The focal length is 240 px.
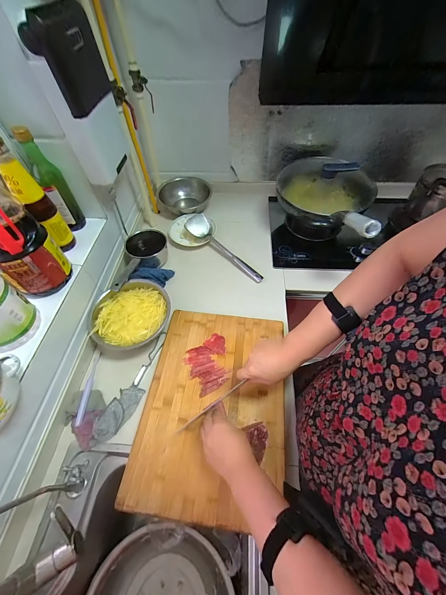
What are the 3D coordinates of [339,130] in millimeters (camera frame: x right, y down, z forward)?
(450, -645, 921)

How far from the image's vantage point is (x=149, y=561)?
55.3 cm

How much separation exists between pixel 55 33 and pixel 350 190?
900 mm

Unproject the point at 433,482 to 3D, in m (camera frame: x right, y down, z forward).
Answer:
(0.149, 0.132, 0.169)

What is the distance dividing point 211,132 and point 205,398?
107.2 cm

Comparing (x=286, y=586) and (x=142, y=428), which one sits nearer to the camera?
(x=286, y=586)

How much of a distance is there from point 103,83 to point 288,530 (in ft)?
3.182

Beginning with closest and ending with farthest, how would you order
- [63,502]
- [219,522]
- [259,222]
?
[219,522], [63,502], [259,222]

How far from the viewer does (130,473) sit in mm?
481

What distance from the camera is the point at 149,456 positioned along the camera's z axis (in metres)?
0.498

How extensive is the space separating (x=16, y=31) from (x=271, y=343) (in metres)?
0.738

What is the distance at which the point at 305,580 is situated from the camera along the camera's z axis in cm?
24.5

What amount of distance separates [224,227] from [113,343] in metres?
0.615

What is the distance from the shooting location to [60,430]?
1.762 feet

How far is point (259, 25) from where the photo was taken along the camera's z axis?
2.422 ft

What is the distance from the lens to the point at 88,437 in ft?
1.750

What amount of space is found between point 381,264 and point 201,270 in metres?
0.589

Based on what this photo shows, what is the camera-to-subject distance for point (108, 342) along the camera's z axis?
0.607 metres

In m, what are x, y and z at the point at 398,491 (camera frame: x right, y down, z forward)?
(0.138, 0.153, 0.187)

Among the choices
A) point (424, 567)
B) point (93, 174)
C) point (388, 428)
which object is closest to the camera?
point (424, 567)

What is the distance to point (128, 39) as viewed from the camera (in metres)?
0.800

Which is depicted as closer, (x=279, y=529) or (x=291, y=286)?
(x=279, y=529)

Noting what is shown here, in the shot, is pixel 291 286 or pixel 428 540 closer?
pixel 428 540
